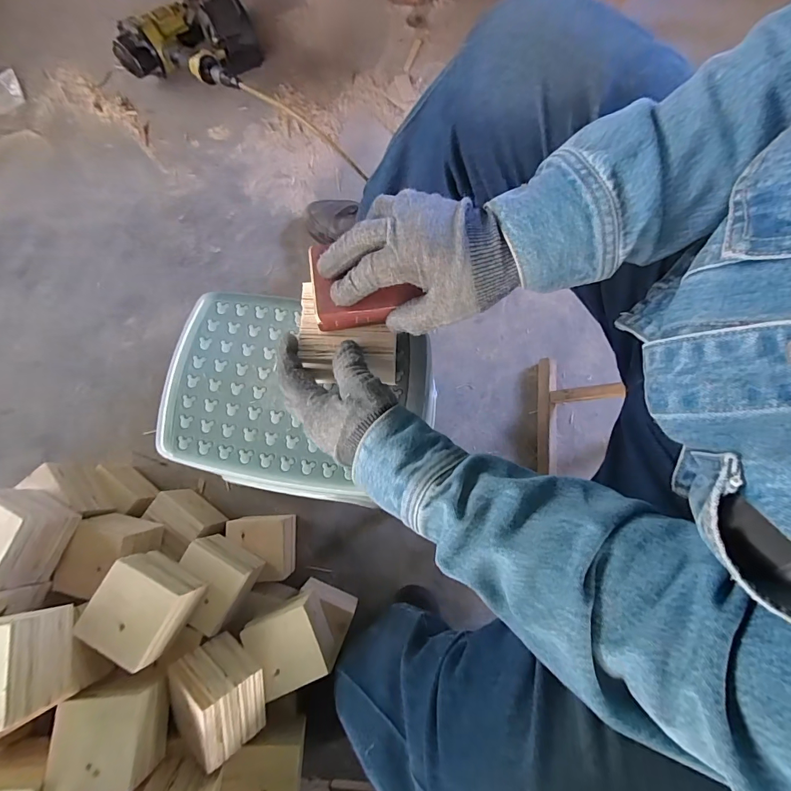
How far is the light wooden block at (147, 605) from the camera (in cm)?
51.6
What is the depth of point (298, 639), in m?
0.568
